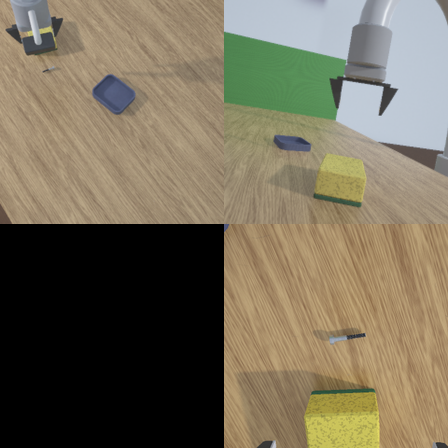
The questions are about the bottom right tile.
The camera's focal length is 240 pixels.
camera-to-sponge seen at [342, 420] distance (centimeters): 20.3
the bolt seen at [344, 337] ↔ the surface at [373, 424] distance (centimeters): 7.9
the bolt seen at [344, 337] camera depth (centimeters): 21.5
camera depth of the surface at [276, 333] (centimeters): 22.6
d(the sponge seen at [342, 420], the surface at [299, 263]) (centimeters): 13.9
